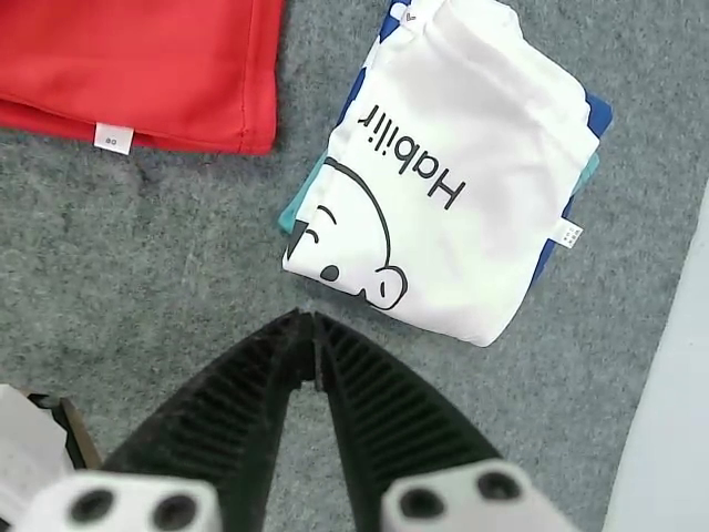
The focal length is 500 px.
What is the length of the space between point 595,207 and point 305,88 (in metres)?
0.254

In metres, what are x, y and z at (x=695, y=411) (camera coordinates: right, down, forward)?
(0.297, 0.130, 0.430)

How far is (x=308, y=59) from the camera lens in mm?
287

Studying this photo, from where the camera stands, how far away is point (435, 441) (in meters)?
0.087

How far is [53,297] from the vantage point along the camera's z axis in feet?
0.833

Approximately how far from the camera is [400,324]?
1.118 ft

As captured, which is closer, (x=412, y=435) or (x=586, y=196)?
(x=412, y=435)

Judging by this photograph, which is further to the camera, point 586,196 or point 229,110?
point 586,196

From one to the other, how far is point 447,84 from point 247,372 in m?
0.197

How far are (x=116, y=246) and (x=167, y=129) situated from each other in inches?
2.65

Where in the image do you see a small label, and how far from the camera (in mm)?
(114, 137), 240 mm

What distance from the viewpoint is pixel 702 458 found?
0.417m

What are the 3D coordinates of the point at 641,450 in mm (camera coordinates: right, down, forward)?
(266, 173, 457)

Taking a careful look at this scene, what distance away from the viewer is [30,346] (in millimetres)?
252

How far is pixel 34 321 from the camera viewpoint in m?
0.252

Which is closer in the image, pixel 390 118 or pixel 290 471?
pixel 390 118

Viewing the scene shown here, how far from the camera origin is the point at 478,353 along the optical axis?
0.375 meters

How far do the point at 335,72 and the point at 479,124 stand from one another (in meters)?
0.089
